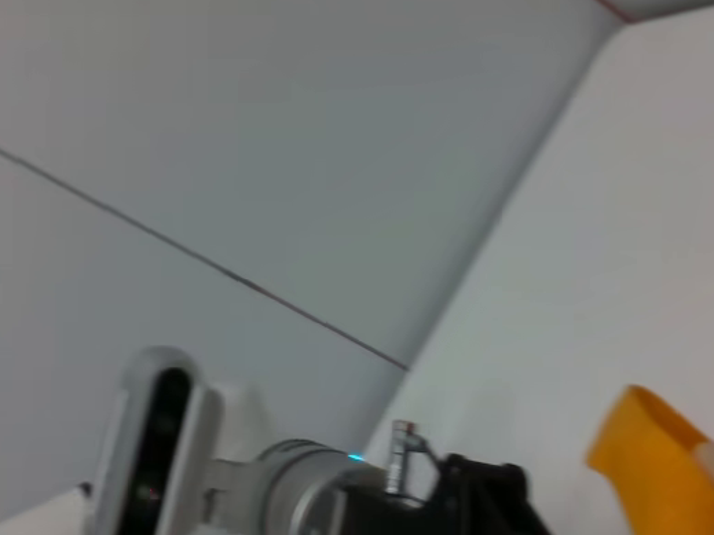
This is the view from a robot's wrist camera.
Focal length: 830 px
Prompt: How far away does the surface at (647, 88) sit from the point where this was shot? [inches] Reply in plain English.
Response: Maybe 28.5 inches.

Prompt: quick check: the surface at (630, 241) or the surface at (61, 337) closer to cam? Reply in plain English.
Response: The surface at (630, 241) is in front.

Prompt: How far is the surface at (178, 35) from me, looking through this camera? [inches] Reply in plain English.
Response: Depth: 29.1 inches.

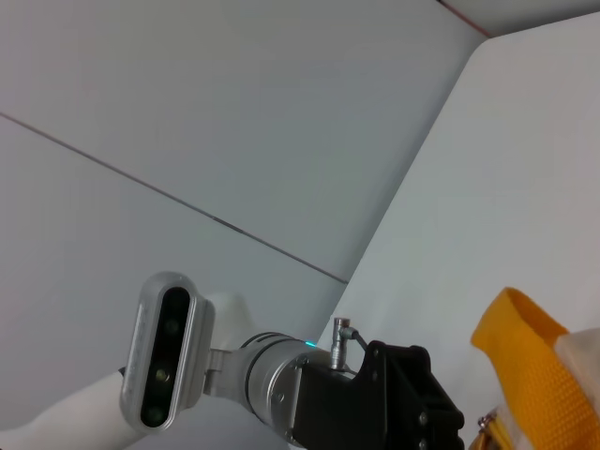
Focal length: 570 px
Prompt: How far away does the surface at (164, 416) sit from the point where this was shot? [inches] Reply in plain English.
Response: Maybe 13.4 inches.

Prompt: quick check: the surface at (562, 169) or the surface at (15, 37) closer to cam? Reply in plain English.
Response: The surface at (562, 169) is in front.

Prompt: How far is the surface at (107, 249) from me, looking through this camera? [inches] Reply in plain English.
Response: Depth: 29.2 inches.

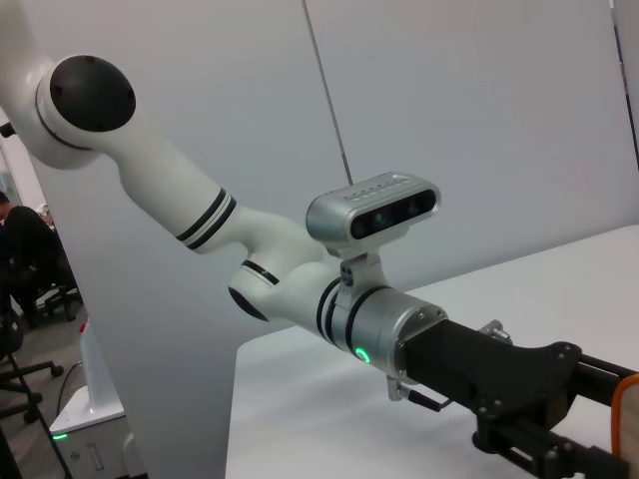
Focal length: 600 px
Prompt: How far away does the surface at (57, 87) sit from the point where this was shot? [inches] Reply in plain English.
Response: Maybe 18.4 inches.

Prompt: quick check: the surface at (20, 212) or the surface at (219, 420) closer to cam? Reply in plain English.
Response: The surface at (219, 420) is in front.

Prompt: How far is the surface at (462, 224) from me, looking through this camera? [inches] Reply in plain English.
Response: Depth: 34.8 inches.

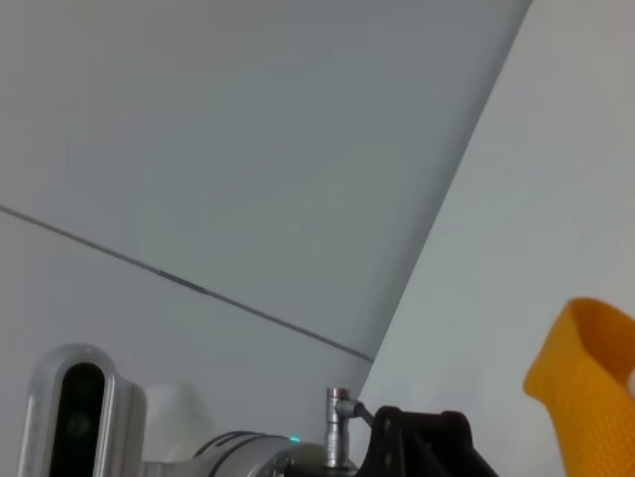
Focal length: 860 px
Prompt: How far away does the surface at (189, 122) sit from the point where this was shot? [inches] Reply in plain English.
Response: Maybe 30.1 inches.

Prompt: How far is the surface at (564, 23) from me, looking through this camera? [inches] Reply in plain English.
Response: Depth: 29.4 inches.

